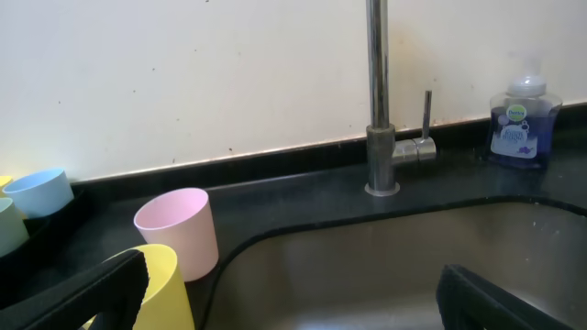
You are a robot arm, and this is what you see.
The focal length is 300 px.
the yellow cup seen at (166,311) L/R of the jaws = left
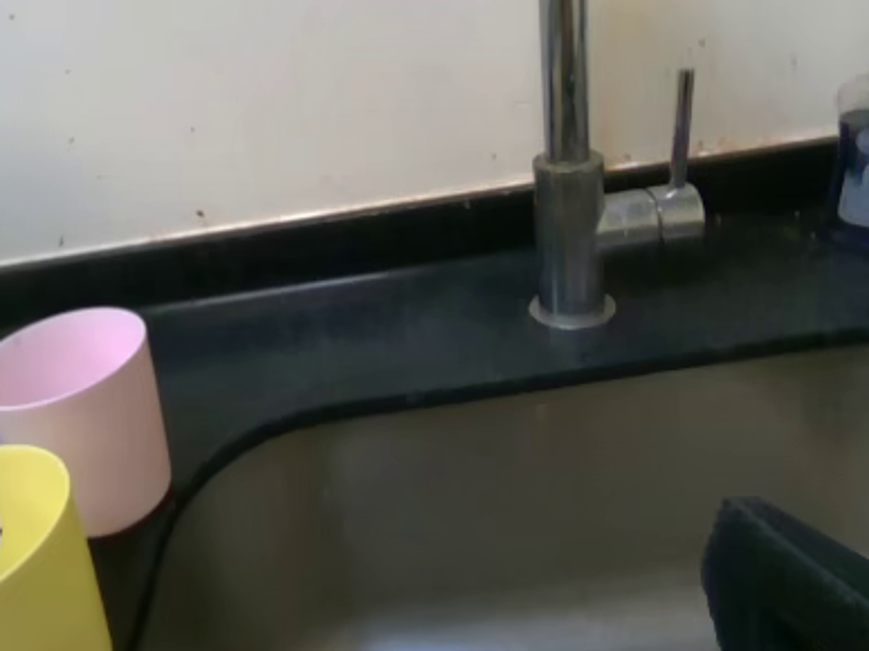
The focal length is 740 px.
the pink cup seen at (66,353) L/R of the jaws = left
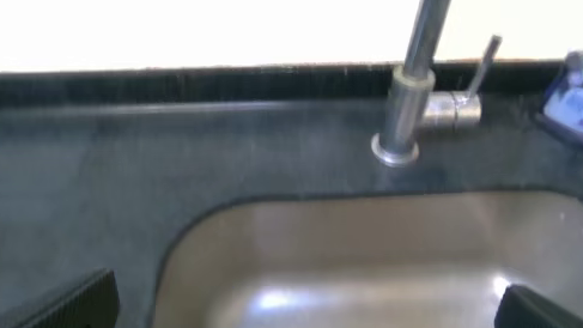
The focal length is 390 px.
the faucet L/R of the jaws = right
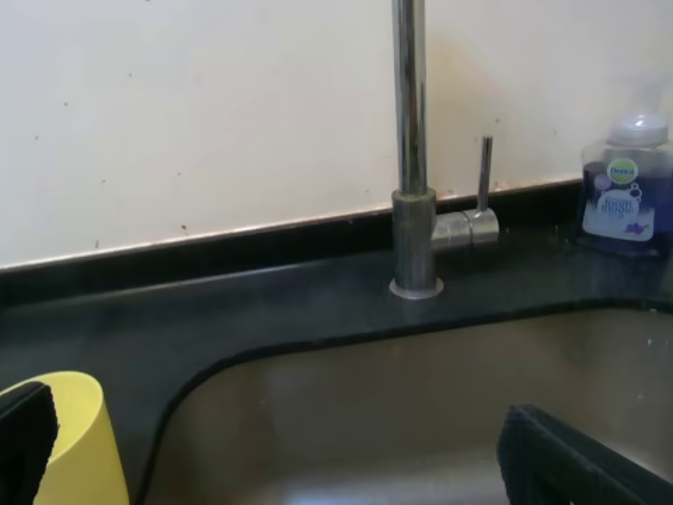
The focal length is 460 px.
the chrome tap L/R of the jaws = right
